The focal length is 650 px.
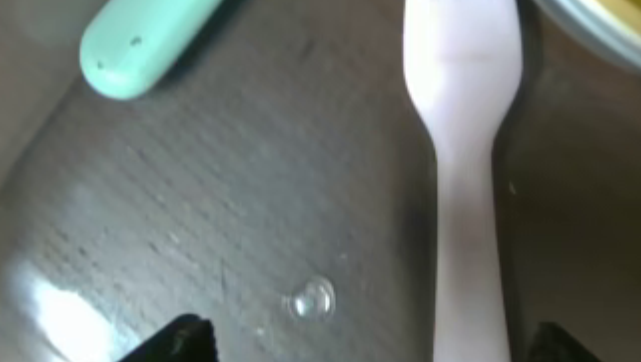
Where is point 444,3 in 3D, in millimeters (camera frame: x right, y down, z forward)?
(27, -39, 139)

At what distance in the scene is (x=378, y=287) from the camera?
15.3 cm

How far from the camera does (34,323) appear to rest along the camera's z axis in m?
0.164

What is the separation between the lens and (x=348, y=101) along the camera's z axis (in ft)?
0.502

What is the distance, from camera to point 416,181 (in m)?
0.152

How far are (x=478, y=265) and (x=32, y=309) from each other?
0.352 feet

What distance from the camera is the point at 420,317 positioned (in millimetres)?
152

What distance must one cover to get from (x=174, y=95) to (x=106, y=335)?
60 mm

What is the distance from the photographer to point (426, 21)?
0.457 ft

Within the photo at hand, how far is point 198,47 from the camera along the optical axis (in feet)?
0.516

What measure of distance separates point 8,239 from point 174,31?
6.6 cm

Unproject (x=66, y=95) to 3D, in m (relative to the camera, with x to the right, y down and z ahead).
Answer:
(-0.062, -0.021, 0.162)

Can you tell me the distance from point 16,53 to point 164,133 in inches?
1.71

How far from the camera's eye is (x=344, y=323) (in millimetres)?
155

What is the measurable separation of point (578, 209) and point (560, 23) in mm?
43

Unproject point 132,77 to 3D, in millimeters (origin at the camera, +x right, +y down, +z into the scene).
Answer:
(-43, -24, 151)

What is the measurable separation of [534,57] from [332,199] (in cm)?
5.8

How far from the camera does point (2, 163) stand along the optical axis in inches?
6.49
